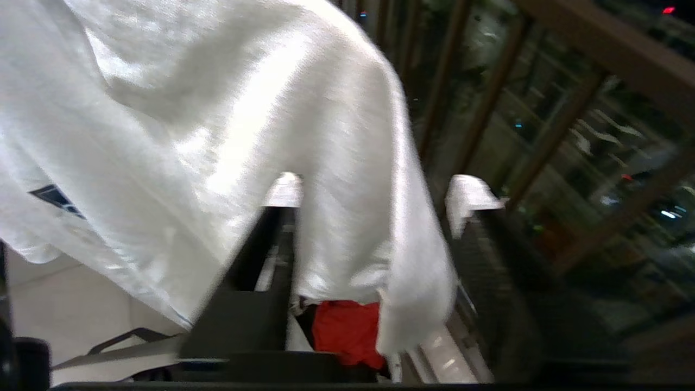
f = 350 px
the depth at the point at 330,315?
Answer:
It's roughly 87 centimetres from the lens.
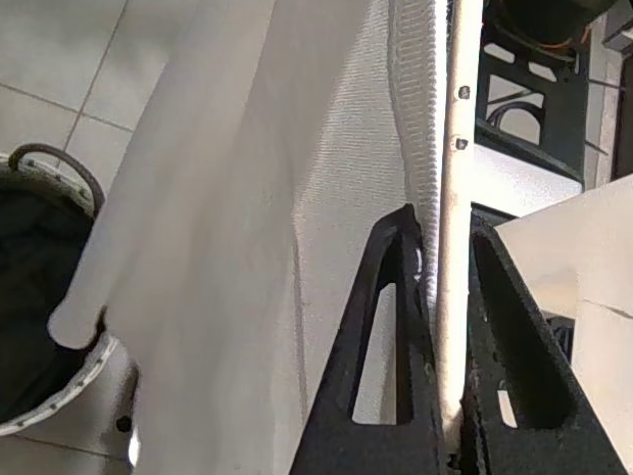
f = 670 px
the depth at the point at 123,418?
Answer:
It's roughly 110 centimetres from the lens.
